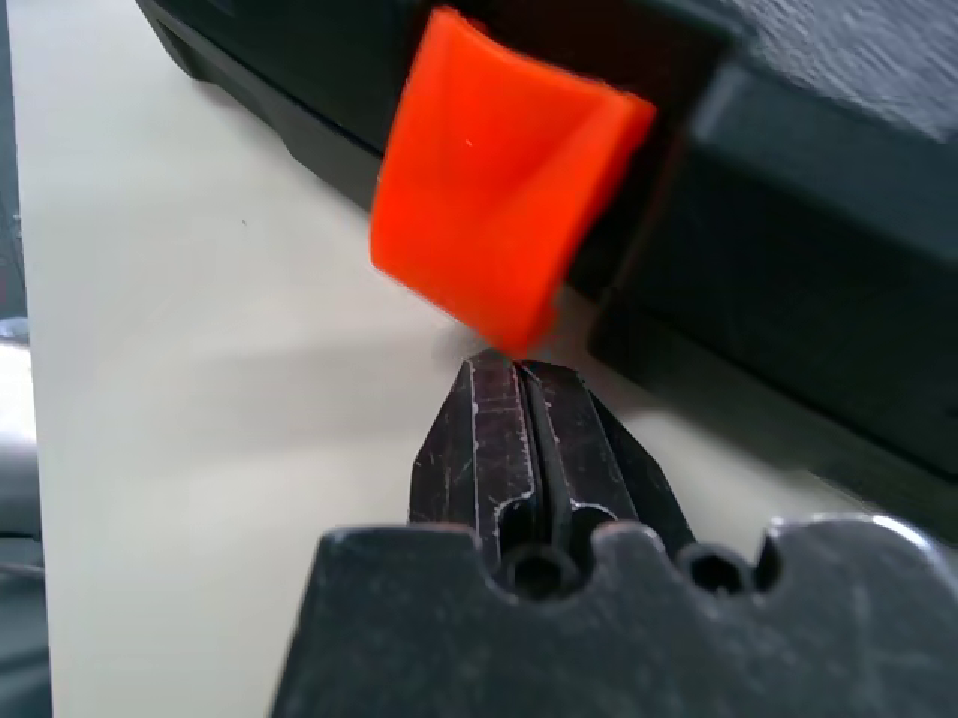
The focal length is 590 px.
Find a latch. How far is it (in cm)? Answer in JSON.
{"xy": [502, 208], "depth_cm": 7.6}
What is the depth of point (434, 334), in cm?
11.8
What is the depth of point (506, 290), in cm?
8.1
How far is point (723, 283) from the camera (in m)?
0.07
